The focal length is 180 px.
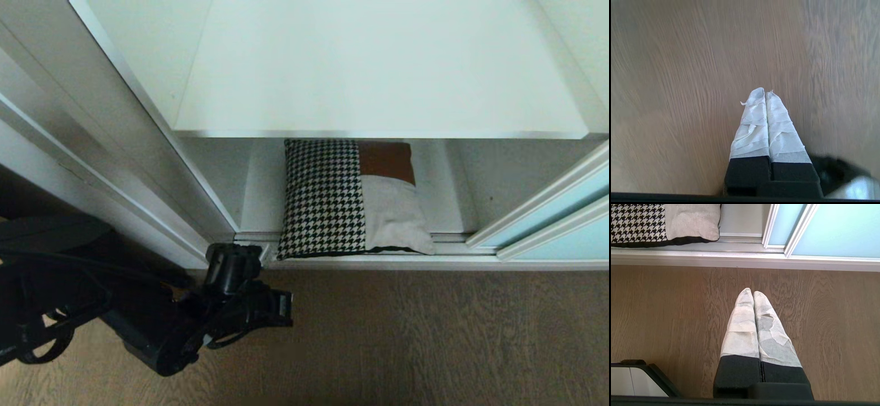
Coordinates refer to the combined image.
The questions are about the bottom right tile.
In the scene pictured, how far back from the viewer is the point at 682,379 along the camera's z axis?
630 mm

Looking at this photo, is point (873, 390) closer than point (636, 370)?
No

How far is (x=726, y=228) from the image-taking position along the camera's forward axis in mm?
700

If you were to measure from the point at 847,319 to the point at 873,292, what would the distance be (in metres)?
0.167

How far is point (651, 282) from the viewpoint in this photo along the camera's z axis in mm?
710

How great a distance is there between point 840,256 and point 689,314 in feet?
1.985

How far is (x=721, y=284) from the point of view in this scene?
72.5cm

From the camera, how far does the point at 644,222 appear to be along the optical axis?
1.848 feet

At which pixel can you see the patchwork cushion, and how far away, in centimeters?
[656, 224], 56.6 centimeters

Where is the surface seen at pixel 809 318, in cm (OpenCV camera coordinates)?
(24.7, 5.2, 71.0)

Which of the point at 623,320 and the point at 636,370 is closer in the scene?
the point at 636,370

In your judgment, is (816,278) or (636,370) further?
(816,278)

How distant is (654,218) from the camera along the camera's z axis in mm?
563

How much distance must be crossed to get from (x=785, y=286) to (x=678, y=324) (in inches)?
17.42

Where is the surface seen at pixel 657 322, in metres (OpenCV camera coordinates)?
(-0.338, 0.068, 0.671)

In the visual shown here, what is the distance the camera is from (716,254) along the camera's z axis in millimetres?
686

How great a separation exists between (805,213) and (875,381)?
2.066ft

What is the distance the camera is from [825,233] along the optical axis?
55.6 centimetres
